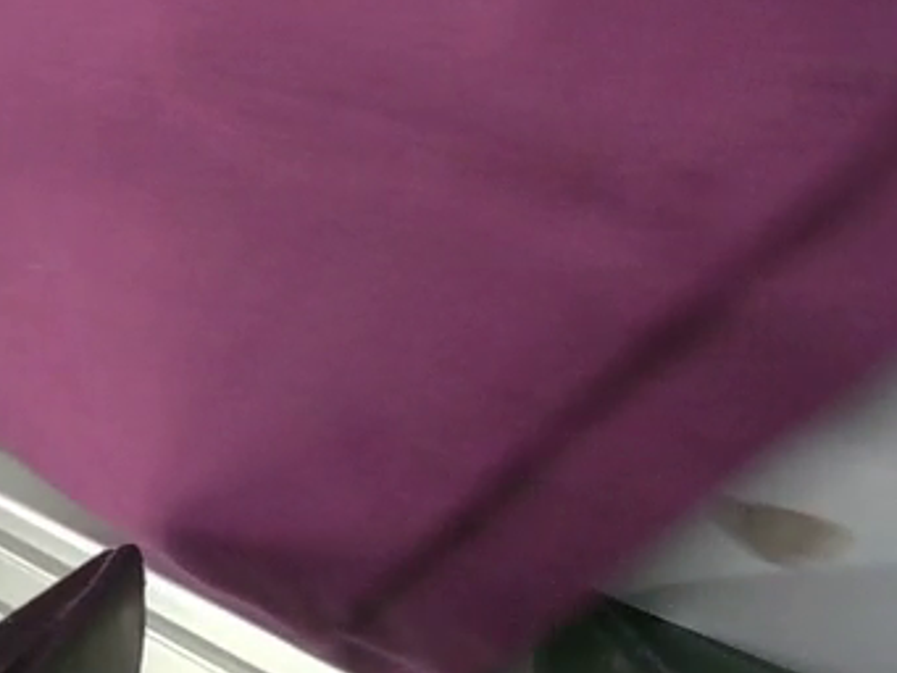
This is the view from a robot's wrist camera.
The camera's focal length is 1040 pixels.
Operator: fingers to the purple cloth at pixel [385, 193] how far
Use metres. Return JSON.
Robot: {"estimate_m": 0.068}
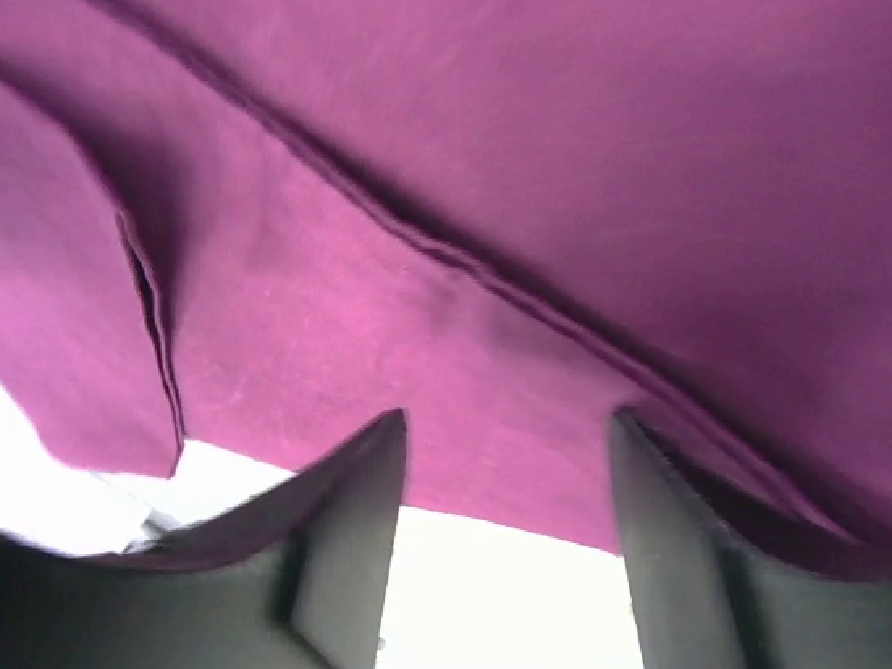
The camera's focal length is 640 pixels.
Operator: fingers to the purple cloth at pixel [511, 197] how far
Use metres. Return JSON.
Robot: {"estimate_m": 0.053}
